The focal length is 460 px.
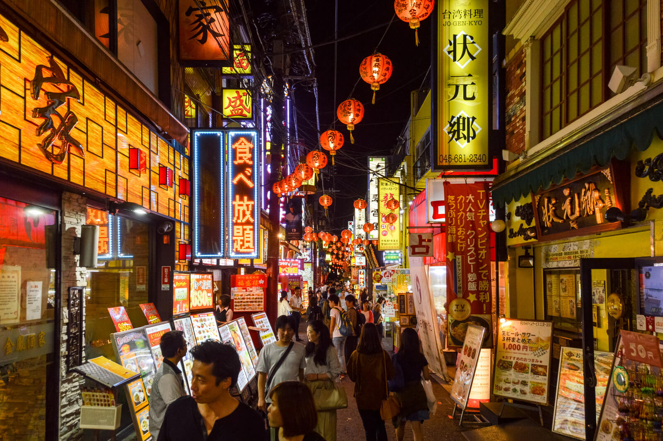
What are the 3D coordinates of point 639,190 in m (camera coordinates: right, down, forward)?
(4.05, -0.39, 6.00)

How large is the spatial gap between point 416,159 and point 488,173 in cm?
1519

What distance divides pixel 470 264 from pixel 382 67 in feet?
14.1

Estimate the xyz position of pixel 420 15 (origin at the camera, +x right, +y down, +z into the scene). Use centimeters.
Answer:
(137, -315, 701)

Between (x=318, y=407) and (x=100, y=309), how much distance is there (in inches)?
195

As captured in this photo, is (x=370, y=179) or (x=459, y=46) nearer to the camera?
(x=459, y=46)

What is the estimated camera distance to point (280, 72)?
17.4m

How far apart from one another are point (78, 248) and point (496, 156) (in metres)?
8.26

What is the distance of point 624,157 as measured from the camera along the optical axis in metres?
5.54

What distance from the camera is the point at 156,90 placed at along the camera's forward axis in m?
10.0

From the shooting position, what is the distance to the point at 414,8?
6906 millimetres

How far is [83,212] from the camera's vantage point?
654 centimetres

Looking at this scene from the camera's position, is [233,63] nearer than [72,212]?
No

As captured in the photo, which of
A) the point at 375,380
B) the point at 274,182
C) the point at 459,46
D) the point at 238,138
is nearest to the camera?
the point at 375,380

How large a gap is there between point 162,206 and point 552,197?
7.76 metres

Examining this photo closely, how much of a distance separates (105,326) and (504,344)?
23.0ft

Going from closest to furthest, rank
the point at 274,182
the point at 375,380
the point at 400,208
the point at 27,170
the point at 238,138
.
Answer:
the point at 27,170 → the point at 375,380 → the point at 238,138 → the point at 274,182 → the point at 400,208

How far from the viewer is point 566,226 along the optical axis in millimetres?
7711

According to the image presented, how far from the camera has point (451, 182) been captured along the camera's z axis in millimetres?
10492

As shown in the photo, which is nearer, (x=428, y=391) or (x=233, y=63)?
(x=428, y=391)

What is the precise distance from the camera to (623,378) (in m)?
4.53

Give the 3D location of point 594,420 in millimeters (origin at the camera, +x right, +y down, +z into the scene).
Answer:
(2885, 2197, 5020)

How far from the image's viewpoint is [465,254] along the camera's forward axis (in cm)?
937
